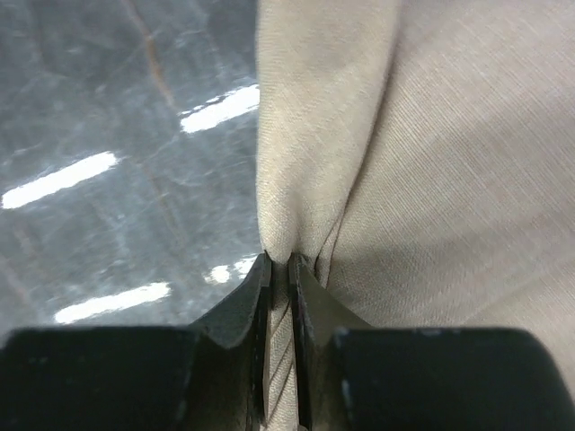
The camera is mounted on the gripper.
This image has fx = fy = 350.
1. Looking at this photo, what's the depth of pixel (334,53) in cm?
11.6
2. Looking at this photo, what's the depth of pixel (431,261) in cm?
13.0
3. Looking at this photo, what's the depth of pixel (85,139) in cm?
17.2
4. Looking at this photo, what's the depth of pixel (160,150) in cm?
16.3
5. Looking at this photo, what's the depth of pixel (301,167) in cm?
12.1
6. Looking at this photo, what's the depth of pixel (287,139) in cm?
11.9
